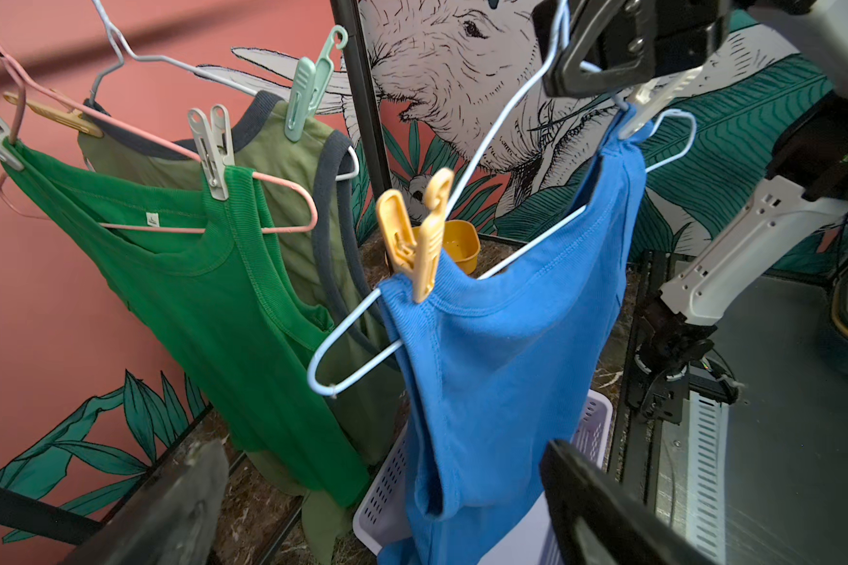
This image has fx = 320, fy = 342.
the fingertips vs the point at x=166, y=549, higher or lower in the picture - Higher.
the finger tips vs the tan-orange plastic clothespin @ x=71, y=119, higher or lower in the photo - Lower.
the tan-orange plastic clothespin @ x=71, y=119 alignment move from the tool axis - Left by 309 mm, up by 68 mm.
